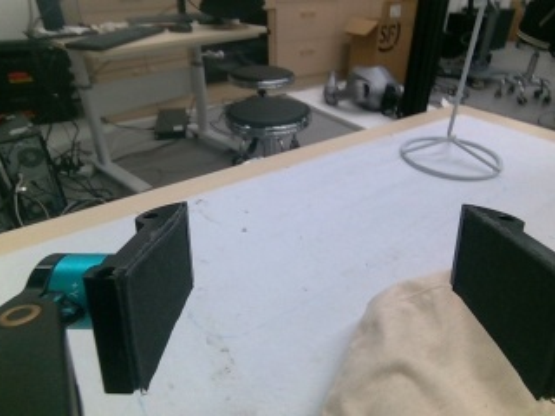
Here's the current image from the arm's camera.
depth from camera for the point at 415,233 That's 38 cm.
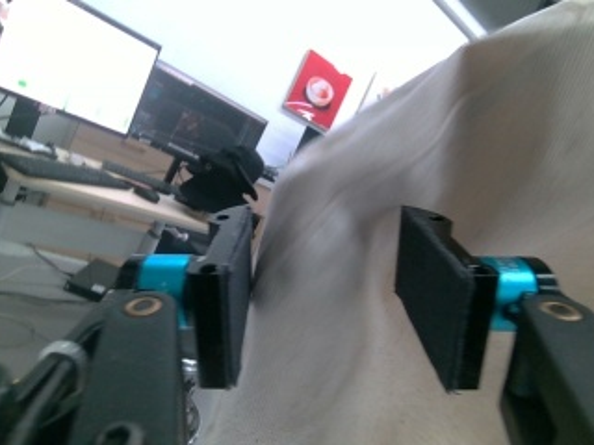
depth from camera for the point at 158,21 That's 259 cm.
